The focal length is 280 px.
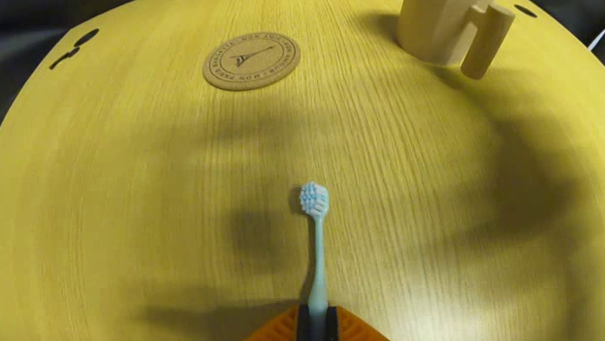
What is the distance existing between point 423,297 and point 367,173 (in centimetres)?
9.4

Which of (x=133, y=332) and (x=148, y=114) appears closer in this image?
(x=133, y=332)

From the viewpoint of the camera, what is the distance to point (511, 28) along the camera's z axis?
0.908ft

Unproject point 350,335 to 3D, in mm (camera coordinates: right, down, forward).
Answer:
(20, 80, 98)

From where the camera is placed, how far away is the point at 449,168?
17.2 centimetres

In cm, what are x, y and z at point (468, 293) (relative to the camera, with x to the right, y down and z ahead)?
(10.0, 8.3, 13.1)

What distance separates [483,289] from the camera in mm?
130

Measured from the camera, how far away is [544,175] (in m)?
0.163

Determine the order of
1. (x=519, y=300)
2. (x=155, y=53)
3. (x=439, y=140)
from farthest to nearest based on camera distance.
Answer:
(x=155, y=53), (x=439, y=140), (x=519, y=300)

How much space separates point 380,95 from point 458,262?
0.151 meters

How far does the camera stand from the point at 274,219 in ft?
0.536

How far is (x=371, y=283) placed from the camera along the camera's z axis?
141 mm

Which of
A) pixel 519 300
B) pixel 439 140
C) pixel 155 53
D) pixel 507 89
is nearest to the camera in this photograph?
pixel 519 300

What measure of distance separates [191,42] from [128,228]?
0.232 meters

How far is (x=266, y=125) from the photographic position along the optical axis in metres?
0.199

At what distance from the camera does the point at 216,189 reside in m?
0.175

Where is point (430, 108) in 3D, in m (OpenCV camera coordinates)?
(0.100, -0.057, 0.199)

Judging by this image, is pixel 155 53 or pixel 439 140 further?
pixel 155 53

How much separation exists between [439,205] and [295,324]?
0.118 meters

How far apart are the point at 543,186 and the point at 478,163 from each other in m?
0.068

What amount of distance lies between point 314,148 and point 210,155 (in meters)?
0.073

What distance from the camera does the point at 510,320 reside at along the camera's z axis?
11.6cm
